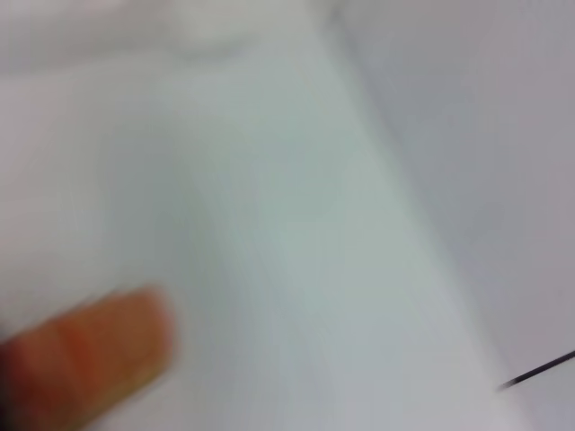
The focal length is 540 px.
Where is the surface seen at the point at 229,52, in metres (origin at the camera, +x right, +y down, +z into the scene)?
(-0.058, -0.150, 0.497)

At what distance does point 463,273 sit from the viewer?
470mm

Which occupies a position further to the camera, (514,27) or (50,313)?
(514,27)

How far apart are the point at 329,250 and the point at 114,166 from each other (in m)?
0.17

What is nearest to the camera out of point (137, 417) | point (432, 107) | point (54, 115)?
point (137, 417)

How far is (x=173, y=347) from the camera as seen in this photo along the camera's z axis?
343 millimetres

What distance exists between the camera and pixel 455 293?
0.46 m

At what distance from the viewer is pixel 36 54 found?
16.45 inches

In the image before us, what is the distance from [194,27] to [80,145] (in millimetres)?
170

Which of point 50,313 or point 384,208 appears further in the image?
point 384,208

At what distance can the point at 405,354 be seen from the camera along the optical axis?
40.9cm

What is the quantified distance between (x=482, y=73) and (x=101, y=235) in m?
0.32

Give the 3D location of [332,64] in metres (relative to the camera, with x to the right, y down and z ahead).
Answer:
(0.039, -0.152, 0.542)

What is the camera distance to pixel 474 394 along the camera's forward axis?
0.41 m

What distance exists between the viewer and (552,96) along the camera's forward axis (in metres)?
0.40

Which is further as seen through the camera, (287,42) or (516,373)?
(287,42)

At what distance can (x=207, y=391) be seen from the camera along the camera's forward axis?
33.9cm

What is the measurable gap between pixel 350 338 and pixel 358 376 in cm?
2.8

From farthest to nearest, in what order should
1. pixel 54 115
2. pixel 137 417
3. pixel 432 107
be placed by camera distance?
pixel 432 107 → pixel 54 115 → pixel 137 417

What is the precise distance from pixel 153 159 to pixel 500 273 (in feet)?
0.97

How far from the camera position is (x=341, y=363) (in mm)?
385

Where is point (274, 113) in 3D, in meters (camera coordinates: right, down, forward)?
(-0.017, -0.091, 0.480)

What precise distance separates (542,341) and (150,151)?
0.34m
